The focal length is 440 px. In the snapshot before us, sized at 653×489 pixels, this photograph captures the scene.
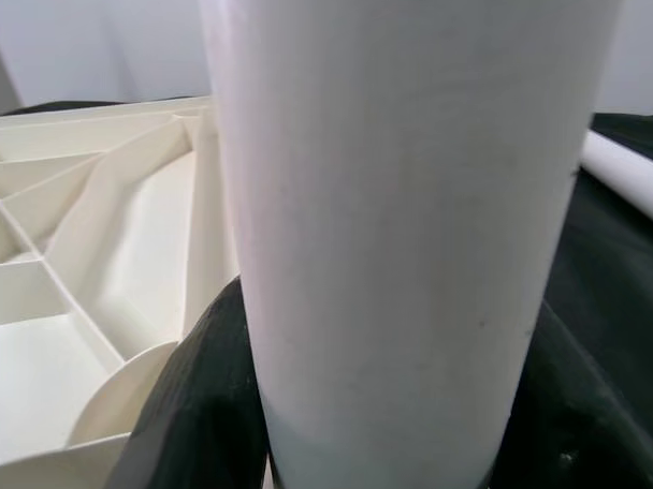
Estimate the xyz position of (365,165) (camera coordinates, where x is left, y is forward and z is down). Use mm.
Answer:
(-5, 52, -10)

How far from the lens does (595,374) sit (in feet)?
0.190

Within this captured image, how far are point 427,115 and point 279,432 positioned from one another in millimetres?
47

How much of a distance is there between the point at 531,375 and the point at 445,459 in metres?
0.016

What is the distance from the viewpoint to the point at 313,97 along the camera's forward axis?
5.1cm

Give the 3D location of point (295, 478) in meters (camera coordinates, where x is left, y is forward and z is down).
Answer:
(0.004, 0.062, 0.033)

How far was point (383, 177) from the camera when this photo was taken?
0.173 feet

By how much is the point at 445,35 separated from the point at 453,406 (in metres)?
0.043

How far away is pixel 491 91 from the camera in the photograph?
48 millimetres

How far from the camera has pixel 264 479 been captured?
6.4 cm

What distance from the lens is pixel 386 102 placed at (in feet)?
0.161

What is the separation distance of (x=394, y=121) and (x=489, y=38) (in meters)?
0.013

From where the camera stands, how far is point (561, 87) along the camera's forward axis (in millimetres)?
49

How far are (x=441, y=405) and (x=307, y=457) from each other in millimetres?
20

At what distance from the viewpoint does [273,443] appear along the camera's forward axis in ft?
0.206

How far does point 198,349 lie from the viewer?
63mm

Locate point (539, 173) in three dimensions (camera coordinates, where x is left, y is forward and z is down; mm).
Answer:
(-26, 53, -9)

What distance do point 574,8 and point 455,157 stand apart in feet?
0.060
